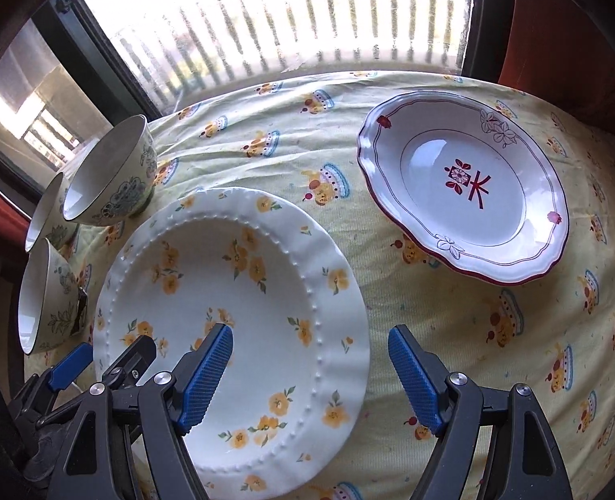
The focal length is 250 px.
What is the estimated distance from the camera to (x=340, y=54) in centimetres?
139.7

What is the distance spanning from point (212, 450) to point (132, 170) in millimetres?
213

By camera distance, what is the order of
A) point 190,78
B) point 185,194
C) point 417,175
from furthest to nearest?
point 190,78 > point 185,194 > point 417,175

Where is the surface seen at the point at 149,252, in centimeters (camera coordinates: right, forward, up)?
(-11.8, 15.8, 0.0)

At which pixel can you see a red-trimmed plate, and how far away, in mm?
(465, 189), 157 mm

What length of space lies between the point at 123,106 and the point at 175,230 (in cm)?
47.8

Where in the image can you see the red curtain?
[561,40]

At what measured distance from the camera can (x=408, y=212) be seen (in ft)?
0.44

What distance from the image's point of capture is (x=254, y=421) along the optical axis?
117 mm

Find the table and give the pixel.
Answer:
[493, 370]

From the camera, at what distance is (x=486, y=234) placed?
14.1cm

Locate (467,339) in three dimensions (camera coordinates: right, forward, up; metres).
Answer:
(0.101, 0.124, -0.055)

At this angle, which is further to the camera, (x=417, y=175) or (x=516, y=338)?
(x=417, y=175)

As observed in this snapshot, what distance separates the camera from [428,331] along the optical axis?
5.19 inches

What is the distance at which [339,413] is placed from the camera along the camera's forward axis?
0.10 meters

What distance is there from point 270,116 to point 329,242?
0.18 m

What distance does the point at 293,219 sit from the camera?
0.14 meters

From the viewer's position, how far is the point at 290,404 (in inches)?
4.37

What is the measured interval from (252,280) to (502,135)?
0.24m

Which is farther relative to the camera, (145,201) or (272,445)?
(145,201)
